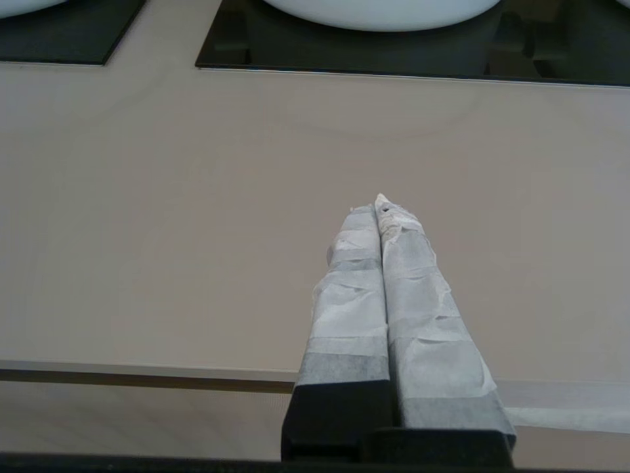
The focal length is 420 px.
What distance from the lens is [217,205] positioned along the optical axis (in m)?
0.29

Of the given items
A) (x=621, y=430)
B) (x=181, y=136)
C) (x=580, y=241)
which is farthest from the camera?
(x=181, y=136)

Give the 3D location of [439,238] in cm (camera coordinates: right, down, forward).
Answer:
(8.1, 0.1, 27.1)

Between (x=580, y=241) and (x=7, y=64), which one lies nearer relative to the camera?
(x=580, y=241)

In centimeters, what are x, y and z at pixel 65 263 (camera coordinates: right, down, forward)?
(-15.6, 1.7, 27.5)

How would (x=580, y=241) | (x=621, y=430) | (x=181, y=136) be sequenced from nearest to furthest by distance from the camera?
1. (x=621, y=430)
2. (x=580, y=241)
3. (x=181, y=136)

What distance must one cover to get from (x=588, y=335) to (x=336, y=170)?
192 mm

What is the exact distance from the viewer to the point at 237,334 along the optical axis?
24.1 cm

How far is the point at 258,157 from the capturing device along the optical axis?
31.9 centimetres

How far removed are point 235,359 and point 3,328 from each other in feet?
0.45

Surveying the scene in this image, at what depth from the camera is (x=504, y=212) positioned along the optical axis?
0.915 feet

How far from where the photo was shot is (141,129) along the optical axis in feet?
1.12

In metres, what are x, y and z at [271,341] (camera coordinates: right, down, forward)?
(-0.024, 0.059, 0.238)

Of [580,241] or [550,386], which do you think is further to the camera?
[580,241]

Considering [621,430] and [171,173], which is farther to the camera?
[171,173]

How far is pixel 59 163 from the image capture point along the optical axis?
0.33 meters

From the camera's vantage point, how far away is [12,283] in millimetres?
269

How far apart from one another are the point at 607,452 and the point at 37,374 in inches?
12.01

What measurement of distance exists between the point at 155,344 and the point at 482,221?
216mm

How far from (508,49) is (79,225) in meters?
0.39

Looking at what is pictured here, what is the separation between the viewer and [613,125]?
1.052ft

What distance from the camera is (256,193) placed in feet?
0.98

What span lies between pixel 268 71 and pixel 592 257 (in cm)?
29.4
